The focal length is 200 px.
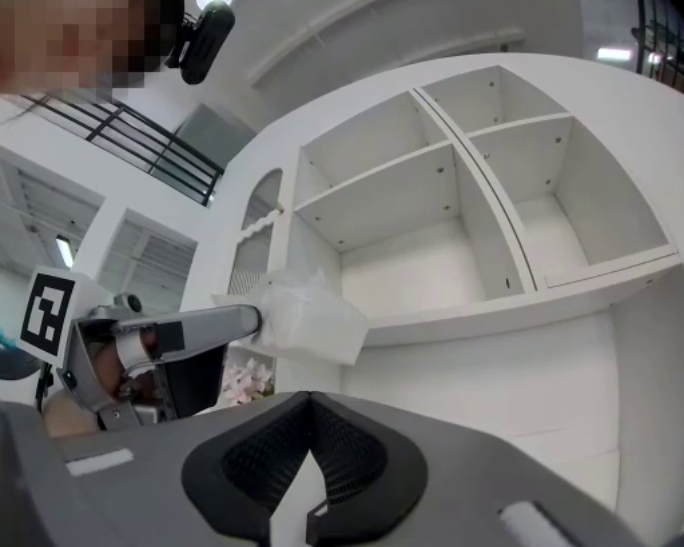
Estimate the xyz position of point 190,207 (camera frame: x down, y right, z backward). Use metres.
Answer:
(-0.756, -1.621, -1.786)

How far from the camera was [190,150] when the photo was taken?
206.3 centimetres

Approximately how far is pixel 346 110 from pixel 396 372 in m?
1.508

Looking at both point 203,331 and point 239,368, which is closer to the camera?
point 203,331

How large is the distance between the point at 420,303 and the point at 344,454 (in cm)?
48.1

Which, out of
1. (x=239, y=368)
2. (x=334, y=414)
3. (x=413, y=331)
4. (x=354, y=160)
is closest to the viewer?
(x=334, y=414)

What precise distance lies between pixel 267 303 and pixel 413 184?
1.430 feet

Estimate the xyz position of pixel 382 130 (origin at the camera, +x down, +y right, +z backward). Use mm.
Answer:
(-480, 147, -608)

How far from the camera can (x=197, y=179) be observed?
2116 millimetres

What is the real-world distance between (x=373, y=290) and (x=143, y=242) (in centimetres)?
273.3

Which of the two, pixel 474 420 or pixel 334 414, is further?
pixel 474 420

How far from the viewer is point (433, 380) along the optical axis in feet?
1.364

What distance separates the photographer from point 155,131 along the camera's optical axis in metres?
1.671

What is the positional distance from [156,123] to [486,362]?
3696mm

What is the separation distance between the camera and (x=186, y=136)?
7.814 ft

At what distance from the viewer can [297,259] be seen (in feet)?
1.554

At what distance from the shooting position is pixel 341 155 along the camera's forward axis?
2.259 ft

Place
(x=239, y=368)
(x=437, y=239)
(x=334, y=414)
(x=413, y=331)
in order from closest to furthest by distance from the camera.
1. (x=334, y=414)
2. (x=413, y=331)
3. (x=239, y=368)
4. (x=437, y=239)

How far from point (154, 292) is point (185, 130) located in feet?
10.405

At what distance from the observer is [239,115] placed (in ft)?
9.128

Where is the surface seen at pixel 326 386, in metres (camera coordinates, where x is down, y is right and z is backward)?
(0.275, -0.032, -0.450)

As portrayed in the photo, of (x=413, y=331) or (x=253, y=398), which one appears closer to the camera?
(x=413, y=331)

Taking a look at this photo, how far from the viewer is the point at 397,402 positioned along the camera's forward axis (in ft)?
1.417
